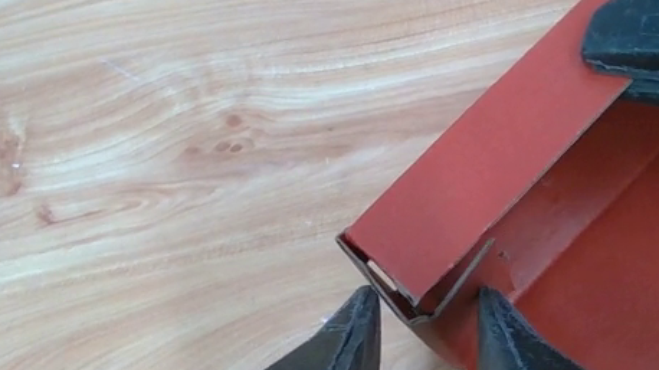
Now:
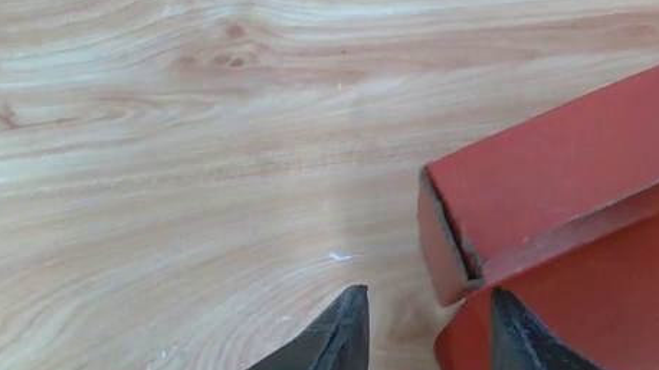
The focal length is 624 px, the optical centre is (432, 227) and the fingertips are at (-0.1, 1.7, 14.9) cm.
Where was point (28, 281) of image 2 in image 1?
[58, 360]
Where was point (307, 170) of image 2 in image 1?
[299, 241]
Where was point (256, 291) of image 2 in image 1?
[255, 358]
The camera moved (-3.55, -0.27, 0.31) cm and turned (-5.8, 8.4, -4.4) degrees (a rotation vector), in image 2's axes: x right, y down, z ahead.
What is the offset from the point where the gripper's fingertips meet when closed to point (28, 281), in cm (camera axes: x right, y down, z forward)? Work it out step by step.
Same point in image 1: (58, 360)
Lens distortion: small
Corrected for the turn = (58, 360) rotated by (5.8, -8.4, 4.4) degrees = (-80, 271)
Parallax in x = -80 − 28 = -108 px
Pixels from centre = -80 − 432 = -512 px
Depth = (focal length × move right − pixels from centre × move ahead) ÷ parallax = (624 × (-3.55) − (-512) × 0.31) ÷ (-108) = (-2215.2 − (-158.72)) ÷ (-108) = -2056.48 ÷ (-108) = 19.0 cm
Right of the camera = (x − centre x) × depth ÷ focal length = (28 − 432) × 19.0 ÷ 624 = -12.3 cm
Down from the camera = (y − centre y) × depth ÷ focal length = (281 − 227) × 19.0 ÷ 624 = 1.6 cm
Offset = (right, down, depth) − fingertips = (-12.3, 1.6, 19.0) − (-0.1, 1.7, 14.9) = (-12.2, -0.1, 4.1) cm
Would closing now pinch that exact spot? no
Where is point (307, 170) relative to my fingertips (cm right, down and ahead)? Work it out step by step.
Same point in image 1: (299, 241)
Lens distortion: small
Corrected for the turn = (299, 241) rotated by (5.8, -8.4, 4.4) degrees = (201, 163)
Parallax in x = 201 − 307 = -106 px
Pixels from centre = 201 − 432 = -231 px
Depth = (focal length × move right − pixels from centre × move ahead) ÷ parallax = (624 × (-3.55) − (-231) × 0.31) ÷ (-106) = (-2215.2 − (-71.61)) ÷ (-106) = -2143.59 ÷ (-106) = 20.2 cm
Right of the camera = (x − centre x) × depth ÷ focal length = (307 − 432) × 20.2 ÷ 624 = -4.0 cm
Down from the camera = (y − centre y) × depth ÷ focal length = (170 − 227) × 20.2 ÷ 624 = -1.8 cm
Offset = (right, down, depth) − fingertips = (-4.0, -1.8, 20.2) − (-0.1, 1.7, 14.9) = (-3.9, -3.5, 5.3) cm
Would closing now pinch that exact spot? no
